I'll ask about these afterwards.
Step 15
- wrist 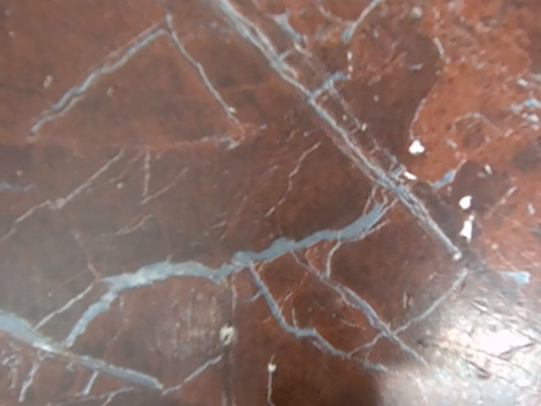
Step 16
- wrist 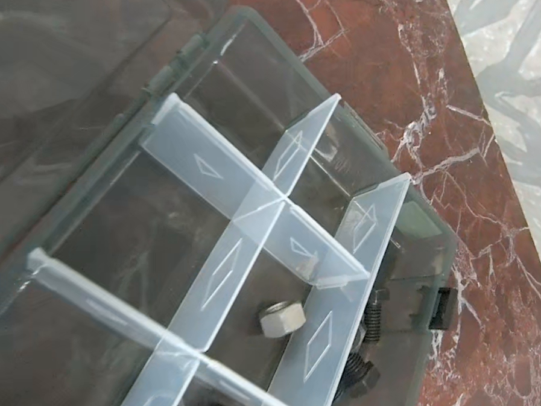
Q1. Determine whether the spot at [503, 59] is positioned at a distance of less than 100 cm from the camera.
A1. Yep

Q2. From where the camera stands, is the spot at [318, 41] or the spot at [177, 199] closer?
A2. The spot at [177, 199]

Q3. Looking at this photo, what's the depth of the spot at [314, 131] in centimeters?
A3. 21.6 cm

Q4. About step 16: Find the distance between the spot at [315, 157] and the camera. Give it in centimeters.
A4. 27.5 cm

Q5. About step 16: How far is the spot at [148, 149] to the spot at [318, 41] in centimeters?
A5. 16.0 cm

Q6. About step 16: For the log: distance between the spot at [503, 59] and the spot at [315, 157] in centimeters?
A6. 33.0 cm

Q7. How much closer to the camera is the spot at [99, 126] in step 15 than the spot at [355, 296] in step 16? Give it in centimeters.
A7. 11.7 cm

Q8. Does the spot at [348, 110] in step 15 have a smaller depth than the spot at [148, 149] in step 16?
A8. Yep

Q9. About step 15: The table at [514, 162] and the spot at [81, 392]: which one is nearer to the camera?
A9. The table at [514, 162]

